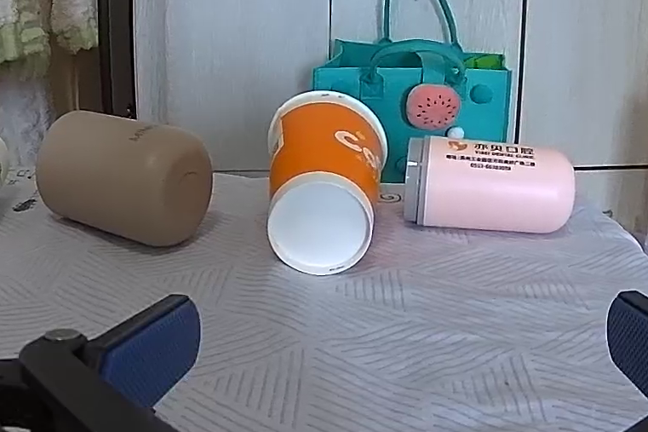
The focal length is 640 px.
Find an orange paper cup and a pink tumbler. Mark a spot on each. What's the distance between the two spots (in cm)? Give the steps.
Orange paper cup: pixel (329, 148), depth: about 37.3 cm
Pink tumbler: pixel (461, 182), depth: about 40.2 cm
Difference in the image plane: about 8.3 cm
Depth difference = 40.2 - 37.3 = 2.9 cm
Distance = sqrt(difference in the image plane^2 + depth difference^2) = sqrt(8.3^2 + 2.9^2) = 8.8 cm
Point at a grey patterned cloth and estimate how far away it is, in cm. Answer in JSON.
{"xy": [457, 352], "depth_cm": 27.9}
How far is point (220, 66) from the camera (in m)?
1.049
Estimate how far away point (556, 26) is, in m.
1.116
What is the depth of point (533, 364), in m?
0.271
